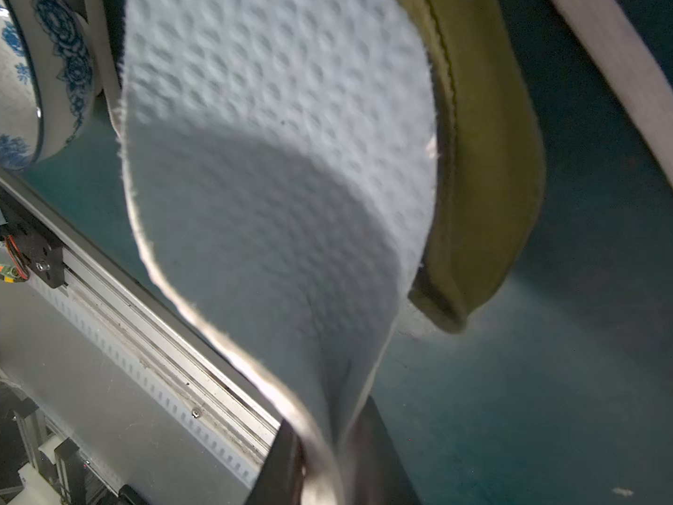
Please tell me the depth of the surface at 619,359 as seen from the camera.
5.9 inches
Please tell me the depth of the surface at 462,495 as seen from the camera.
8.6 inches
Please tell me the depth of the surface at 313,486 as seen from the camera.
2.8 inches
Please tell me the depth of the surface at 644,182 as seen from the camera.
4.8 inches
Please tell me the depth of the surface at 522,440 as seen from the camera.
7.3 inches
